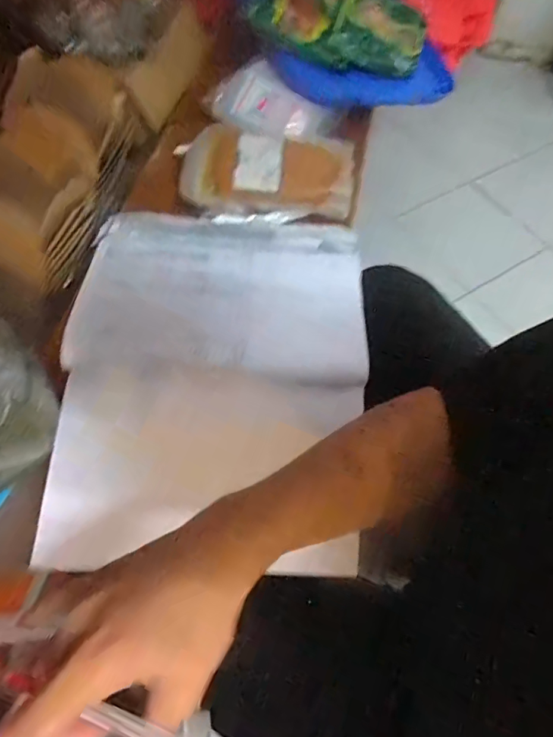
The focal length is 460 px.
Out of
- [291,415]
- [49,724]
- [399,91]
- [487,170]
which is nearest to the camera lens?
[49,724]

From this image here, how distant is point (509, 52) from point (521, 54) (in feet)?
0.26

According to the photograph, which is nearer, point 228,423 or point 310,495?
point 310,495

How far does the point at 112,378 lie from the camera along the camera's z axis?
1.471 feet

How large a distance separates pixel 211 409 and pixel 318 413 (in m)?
0.11

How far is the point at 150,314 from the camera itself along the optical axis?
1.516 feet

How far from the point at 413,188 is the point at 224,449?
58.21 inches

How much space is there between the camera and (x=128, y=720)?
0.23 meters

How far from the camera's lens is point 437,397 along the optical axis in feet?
1.20

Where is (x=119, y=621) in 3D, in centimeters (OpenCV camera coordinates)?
(-8.0, 12.9, 23.4)

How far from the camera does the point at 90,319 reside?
0.44 m

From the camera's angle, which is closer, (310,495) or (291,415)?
(310,495)

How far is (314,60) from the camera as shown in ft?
2.38

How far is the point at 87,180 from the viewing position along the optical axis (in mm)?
479

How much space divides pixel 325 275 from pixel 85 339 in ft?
0.88

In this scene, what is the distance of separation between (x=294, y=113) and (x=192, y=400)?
433 mm

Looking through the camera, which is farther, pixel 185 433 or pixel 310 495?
pixel 185 433

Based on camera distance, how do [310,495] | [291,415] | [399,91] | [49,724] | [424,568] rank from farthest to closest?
[399,91] → [291,415] → [424,568] → [310,495] → [49,724]

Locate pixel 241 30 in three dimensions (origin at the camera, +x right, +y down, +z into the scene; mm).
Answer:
(-55, -536, 730)

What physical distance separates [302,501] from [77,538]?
232mm

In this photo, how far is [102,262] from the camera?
0.49 metres

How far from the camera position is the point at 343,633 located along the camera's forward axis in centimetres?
43.1

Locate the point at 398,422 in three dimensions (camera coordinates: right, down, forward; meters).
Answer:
(0.089, 0.040, 0.338)
